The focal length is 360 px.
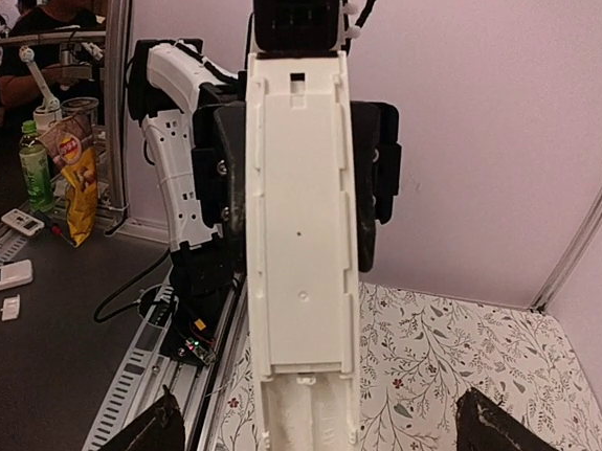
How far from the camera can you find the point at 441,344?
1.922ft

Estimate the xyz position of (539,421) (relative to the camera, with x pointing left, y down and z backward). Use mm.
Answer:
(-408, 337, -453)

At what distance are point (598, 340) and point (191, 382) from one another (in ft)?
2.571

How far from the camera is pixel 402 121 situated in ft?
1.899

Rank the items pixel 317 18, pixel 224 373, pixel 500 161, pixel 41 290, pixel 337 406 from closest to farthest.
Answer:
pixel 337 406, pixel 317 18, pixel 224 373, pixel 41 290, pixel 500 161

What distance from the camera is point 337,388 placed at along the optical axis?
8.7cm

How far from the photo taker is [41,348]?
0.420 meters

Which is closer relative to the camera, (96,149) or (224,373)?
(224,373)

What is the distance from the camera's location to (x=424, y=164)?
2.020 feet

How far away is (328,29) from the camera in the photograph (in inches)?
5.11

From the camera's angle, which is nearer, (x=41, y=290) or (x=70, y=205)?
(x=41, y=290)

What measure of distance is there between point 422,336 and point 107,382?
1.719 ft

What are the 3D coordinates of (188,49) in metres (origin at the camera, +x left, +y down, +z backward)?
(0.136, -0.211, -0.381)

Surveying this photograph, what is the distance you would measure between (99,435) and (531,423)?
2.145 ft

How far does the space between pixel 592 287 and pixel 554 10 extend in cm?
57.5

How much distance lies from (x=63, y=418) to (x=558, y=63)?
0.953m

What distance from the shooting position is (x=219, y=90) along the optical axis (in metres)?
0.289

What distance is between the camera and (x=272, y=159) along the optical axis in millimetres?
90

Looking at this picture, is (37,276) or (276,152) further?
(37,276)

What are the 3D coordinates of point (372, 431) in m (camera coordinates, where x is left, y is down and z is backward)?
(-0.096, 0.284, -0.429)

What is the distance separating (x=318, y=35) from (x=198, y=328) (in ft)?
1.538

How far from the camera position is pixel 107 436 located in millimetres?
347

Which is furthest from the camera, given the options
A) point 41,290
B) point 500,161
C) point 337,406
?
point 500,161
